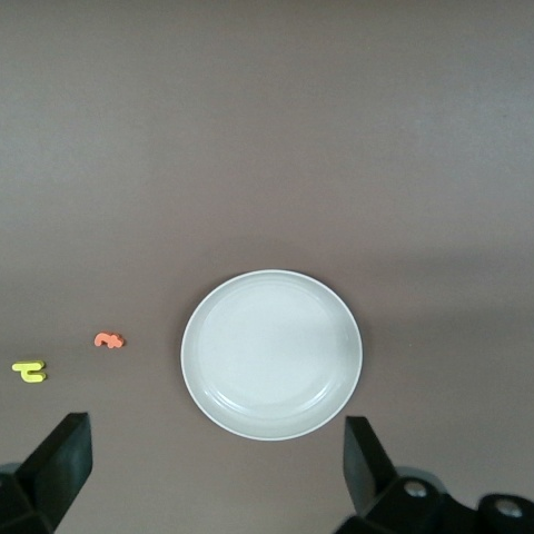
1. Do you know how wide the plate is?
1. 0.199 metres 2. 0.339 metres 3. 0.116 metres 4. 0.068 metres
1
